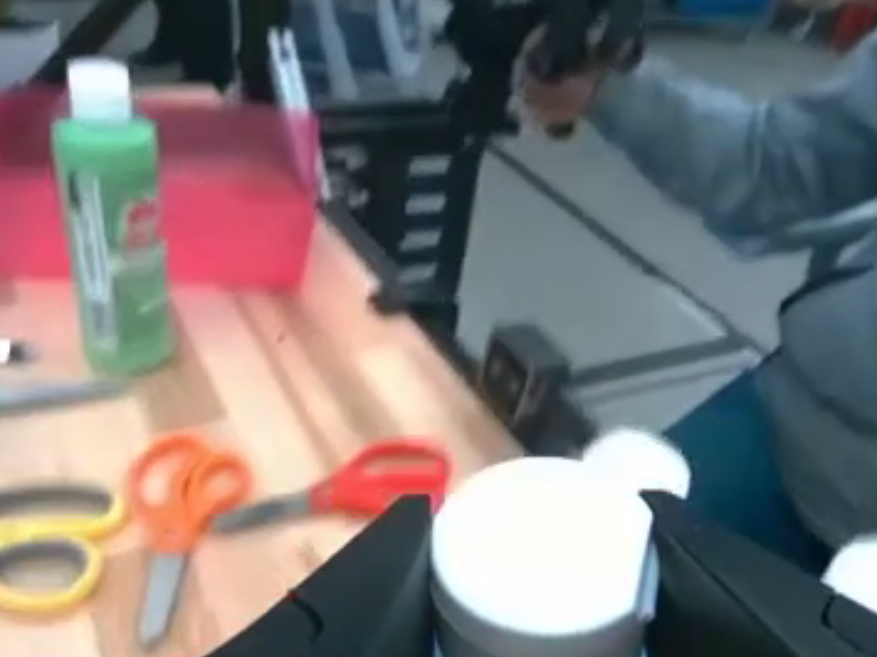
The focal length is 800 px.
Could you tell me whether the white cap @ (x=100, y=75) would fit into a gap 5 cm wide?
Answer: yes
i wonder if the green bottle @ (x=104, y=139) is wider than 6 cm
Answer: no
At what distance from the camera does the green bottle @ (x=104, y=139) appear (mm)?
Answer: 394 mm
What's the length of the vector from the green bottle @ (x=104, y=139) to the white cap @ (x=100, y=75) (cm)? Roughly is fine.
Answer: 3 cm
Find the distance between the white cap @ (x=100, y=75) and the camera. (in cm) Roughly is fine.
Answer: 39 cm
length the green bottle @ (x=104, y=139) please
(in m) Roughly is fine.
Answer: 0.17 m
